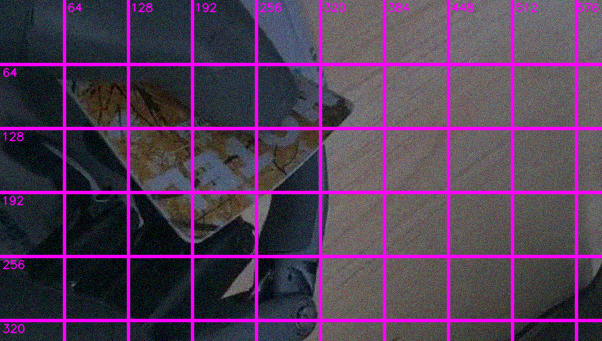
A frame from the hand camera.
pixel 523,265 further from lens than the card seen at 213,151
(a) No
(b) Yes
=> (b)
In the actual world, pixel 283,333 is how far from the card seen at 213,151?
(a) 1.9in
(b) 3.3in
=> (a)
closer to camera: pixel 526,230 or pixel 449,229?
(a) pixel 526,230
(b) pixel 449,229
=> (b)
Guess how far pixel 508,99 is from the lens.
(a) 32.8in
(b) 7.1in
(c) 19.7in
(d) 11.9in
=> (d)
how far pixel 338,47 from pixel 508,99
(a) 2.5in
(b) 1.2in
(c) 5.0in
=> (c)
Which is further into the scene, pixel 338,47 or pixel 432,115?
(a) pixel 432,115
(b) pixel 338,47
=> (a)
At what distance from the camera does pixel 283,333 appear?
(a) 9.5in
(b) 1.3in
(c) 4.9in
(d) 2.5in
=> (c)
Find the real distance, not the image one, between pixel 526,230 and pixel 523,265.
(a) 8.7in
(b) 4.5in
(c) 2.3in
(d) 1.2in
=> (d)
